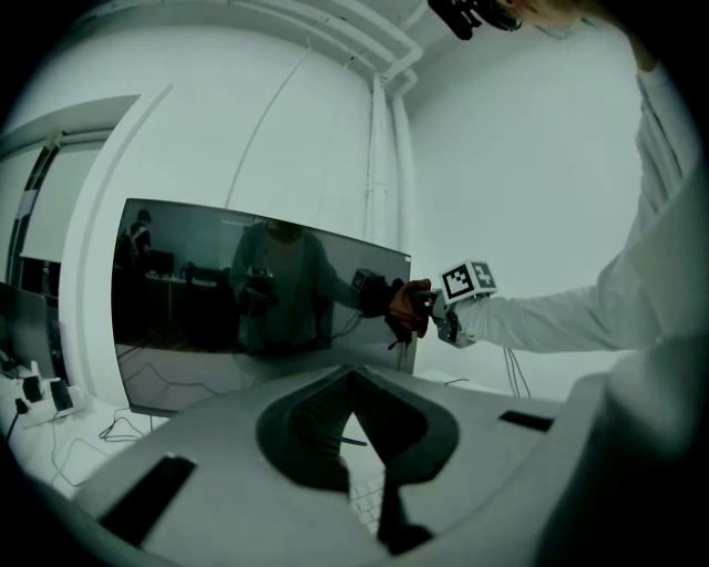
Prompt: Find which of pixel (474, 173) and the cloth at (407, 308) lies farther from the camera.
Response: Pixel (474, 173)

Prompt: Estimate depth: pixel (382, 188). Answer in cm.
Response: 62.7cm

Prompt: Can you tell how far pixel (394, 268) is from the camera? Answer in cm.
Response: 40.3cm

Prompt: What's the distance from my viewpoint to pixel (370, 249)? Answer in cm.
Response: 36.2cm

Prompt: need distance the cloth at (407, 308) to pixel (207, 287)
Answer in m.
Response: 0.399m

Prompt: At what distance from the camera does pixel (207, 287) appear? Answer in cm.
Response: 20.5cm

